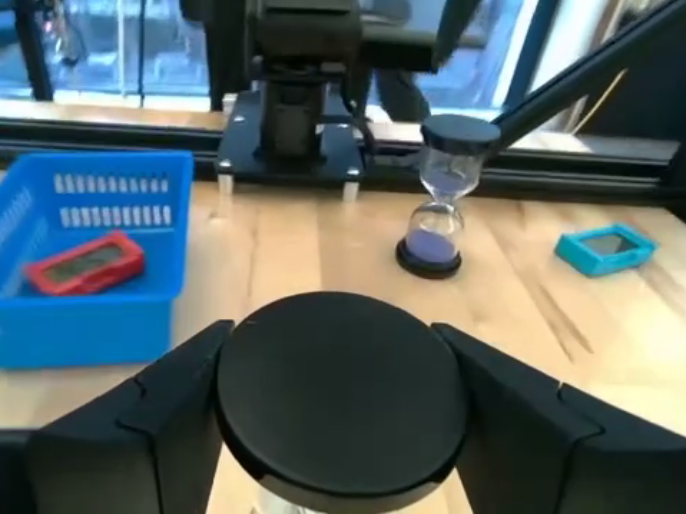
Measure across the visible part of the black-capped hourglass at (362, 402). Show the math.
Physical size ≈ 4.3 cm
Edges: (218, 402), (467, 402)
Apparent size = 467 - 218 = 249 px
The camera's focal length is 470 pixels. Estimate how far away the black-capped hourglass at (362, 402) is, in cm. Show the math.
Distance = focal length · physical size / apparent size = 470 · 4.3 / 249 = 8.1 cm
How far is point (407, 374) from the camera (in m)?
0.084
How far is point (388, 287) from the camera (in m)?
0.307
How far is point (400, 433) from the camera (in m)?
0.076
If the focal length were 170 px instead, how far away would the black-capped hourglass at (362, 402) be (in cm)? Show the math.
Distance = focal length · physical size / apparent size = 170 · 4.3 / 249 = 2.9 cm
